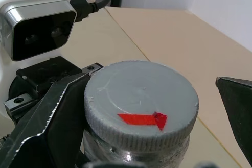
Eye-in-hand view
Operator: Estimate how far from the lens the grey lid at <140, 98> is. (Unit: meters) Round it.
Robot: 0.08 meters
Operator: How wide is the grey lid at <140, 98> where the fingers would close on it, in meters? Round it.
Robot: 0.04 meters
